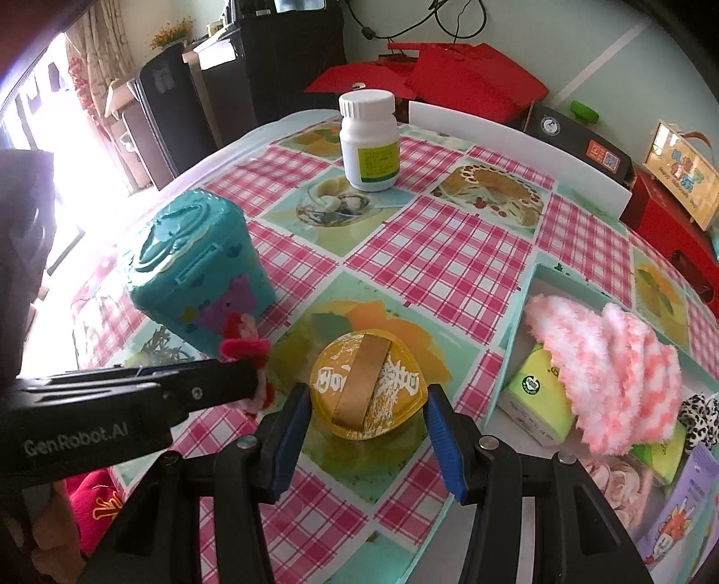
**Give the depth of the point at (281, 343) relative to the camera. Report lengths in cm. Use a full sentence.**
Along the camera's viewing axis, the point at (281, 343) is 17.4 cm out.

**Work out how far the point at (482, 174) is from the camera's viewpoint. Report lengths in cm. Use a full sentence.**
The distance between the camera and the point at (482, 174) comes out to 26.8 cm.

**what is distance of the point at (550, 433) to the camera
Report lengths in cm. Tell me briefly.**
The point at (550, 433) is at a depth of 10.8 cm.

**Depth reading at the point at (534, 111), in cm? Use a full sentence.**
In camera coordinates, the point at (534, 111) has a depth of 25.6 cm.

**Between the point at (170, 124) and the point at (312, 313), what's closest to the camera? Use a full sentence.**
For the point at (170, 124) versus the point at (312, 313), closer to the camera is the point at (312, 313).

